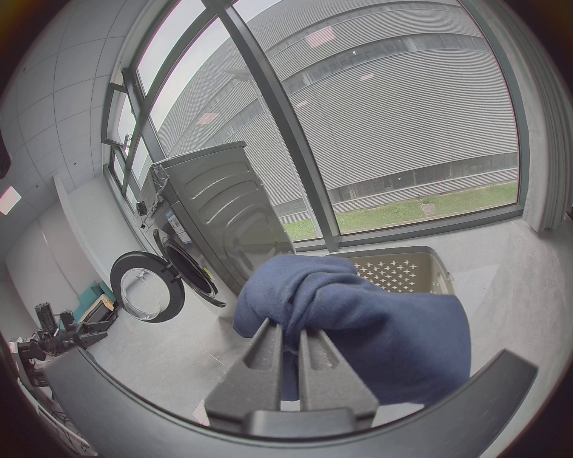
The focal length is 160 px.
From the lens, the point at (218, 215) is about 0.47m away.
Measured in 3D, the distance from the point at (294, 159) to the point at (373, 123) is 0.48m.
The distance separating the point at (266, 160) and the point at (218, 215) is roughly 0.69m.
